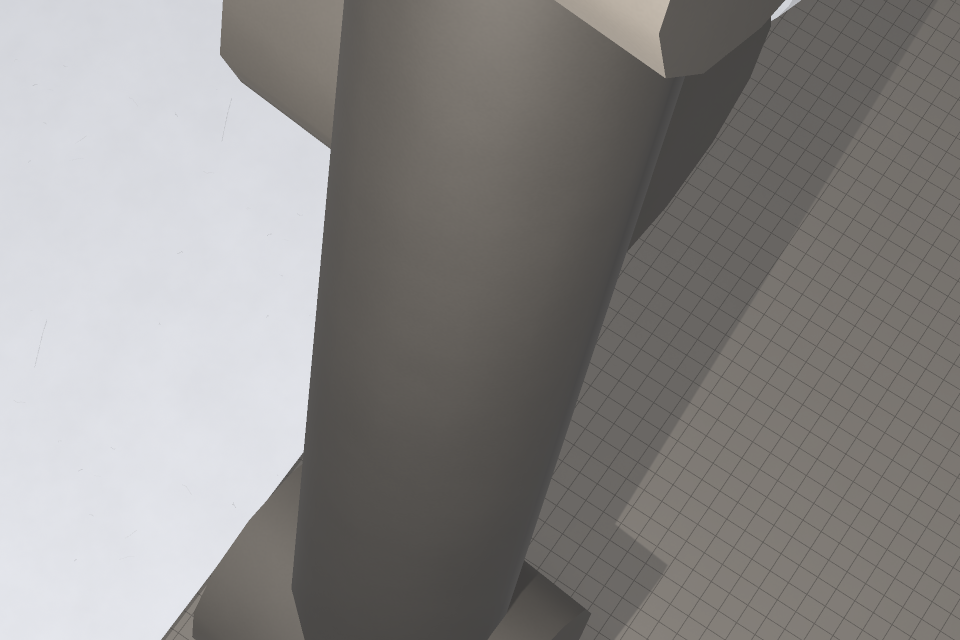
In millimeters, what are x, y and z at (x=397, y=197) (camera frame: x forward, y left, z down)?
(409, 17, -25)

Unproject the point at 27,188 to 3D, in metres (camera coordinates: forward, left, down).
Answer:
(1.907, 0.424, -0.123)

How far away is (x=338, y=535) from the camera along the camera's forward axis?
0.558 metres

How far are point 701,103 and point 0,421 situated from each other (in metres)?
1.425

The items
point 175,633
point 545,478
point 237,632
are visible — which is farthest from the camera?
point 175,633

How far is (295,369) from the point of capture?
6.033ft

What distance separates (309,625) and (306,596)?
0.016m

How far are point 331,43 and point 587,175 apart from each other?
0.304 feet

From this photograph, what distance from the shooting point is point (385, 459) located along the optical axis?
1.649 feet

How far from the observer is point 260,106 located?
1.943 m

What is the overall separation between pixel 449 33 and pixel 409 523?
0.199m

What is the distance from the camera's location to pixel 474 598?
0.582 meters

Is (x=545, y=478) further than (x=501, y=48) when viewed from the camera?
Yes

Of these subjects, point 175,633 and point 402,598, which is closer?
point 402,598

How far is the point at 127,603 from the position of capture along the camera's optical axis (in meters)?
1.754

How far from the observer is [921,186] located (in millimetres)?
917

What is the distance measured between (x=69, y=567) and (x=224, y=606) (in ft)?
3.784

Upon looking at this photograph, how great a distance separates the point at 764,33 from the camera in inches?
19.36

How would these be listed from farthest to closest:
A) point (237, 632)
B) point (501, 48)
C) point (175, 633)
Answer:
point (175, 633) → point (237, 632) → point (501, 48)

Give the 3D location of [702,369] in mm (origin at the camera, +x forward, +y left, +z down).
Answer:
(882, -96, 21)

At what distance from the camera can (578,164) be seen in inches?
15.29

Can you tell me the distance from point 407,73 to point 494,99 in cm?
1.8
